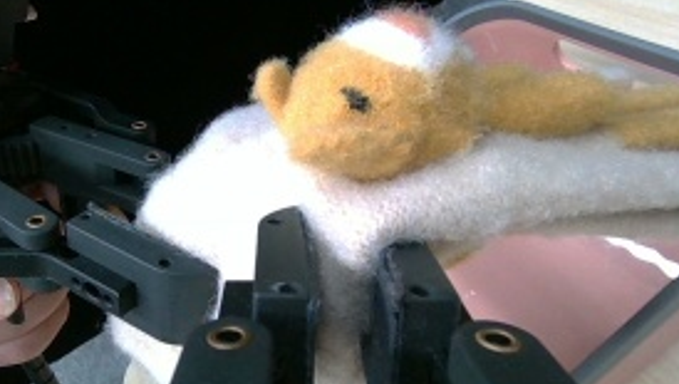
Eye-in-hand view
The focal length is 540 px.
> Depth reading at the spot at <174, 174>?
A: 15.6 in B: 9.2 in C: 5.5 in
C: 5.5 in
> Which one is less deep in the scene, the spot at <50, 273> or the spot at <444, 298>?
A: the spot at <50, 273> B: the spot at <444, 298>
B: the spot at <444, 298>
> Checking: how far is the spot at <55, 82> from my camera right now?
A: 20.9 in B: 35.3 in C: 12.3 in D: 7.3 in
D: 7.3 in
> What's the camera depth reading for the spot at <338, 266>?
A: 1.9 in B: 3.8 in
B: 3.8 in
> depth from camera for the spot at <566, 3>
A: 72.0 in B: 34.7 in C: 16.7 in
C: 16.7 in
> Estimate depth: the spot at <23, 142>.
A: 3.3 in B: 6.5 in C: 1.7 in
B: 6.5 in
